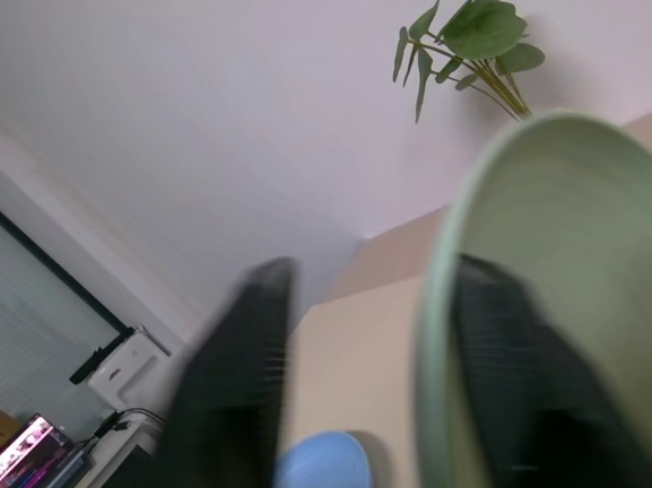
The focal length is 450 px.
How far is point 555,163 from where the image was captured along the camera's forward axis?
13.8cm

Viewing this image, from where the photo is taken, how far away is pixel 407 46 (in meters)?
0.64

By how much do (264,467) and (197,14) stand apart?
2.903 ft

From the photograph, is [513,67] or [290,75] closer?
[513,67]

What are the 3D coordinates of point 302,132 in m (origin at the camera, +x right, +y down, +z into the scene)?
(-0.045, -0.210, 0.842)

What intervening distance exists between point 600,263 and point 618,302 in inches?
0.56

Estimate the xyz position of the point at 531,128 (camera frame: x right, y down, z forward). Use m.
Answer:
(0.059, -0.033, 0.127)

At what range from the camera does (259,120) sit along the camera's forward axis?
87.3 centimetres

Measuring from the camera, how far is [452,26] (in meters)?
0.52

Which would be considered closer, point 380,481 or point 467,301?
point 467,301

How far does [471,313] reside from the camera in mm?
78

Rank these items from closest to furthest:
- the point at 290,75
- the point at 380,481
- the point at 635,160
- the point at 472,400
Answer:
the point at 472,400 → the point at 635,160 → the point at 380,481 → the point at 290,75

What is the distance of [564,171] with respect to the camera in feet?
0.46

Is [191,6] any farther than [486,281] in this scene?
Yes

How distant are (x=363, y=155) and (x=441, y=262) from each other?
734 mm

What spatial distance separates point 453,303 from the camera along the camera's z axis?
0.08 metres

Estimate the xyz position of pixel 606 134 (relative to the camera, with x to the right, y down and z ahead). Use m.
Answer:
(0.092, -0.036, 0.144)

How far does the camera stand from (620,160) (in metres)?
0.15

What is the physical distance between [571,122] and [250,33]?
0.75 m

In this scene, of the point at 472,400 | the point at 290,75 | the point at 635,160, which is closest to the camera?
the point at 472,400

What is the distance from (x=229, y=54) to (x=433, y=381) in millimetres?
849

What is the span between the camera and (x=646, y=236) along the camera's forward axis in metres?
0.15

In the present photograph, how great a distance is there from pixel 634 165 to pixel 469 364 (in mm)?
123
